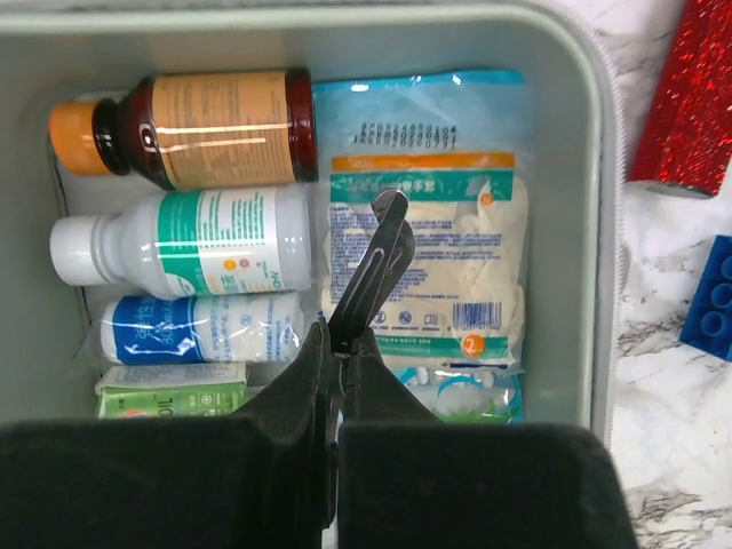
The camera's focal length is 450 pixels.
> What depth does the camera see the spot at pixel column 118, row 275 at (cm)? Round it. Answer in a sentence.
The estimated depth of the spot at pixel column 118, row 275 from the camera is 18 centimetres.
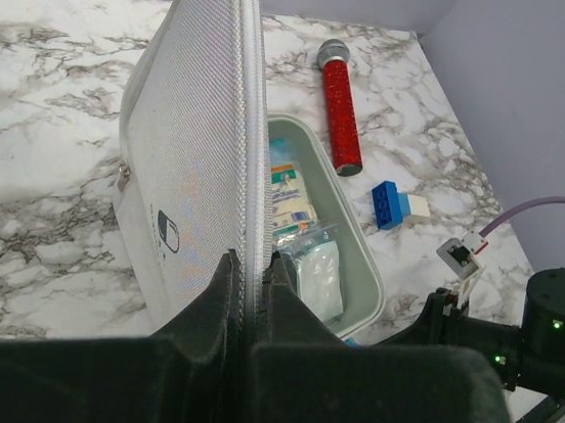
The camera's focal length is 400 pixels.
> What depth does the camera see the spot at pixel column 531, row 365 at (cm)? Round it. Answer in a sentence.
The estimated depth of the spot at pixel column 531, row 365 from the camera is 36 centimetres.
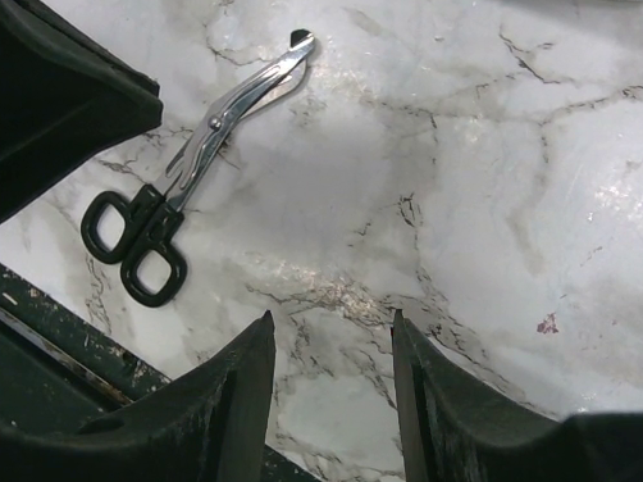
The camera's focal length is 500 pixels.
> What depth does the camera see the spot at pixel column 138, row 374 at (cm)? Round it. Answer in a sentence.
The estimated depth of the spot at pixel column 138, row 374 from the camera is 25 centimetres.
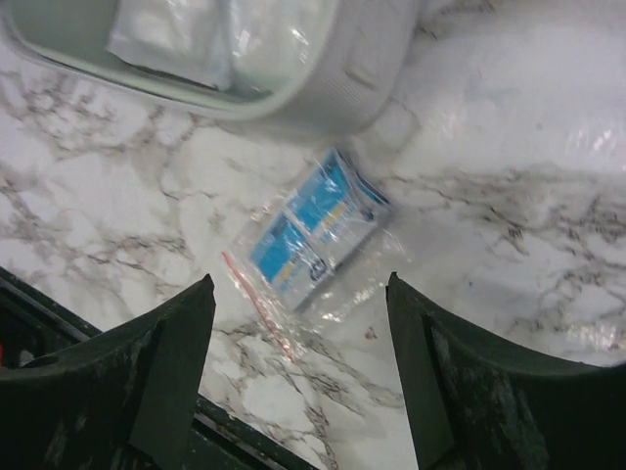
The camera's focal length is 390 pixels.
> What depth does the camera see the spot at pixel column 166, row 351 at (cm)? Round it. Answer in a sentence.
The estimated depth of the spot at pixel column 166, row 351 from the camera is 10 centimetres.
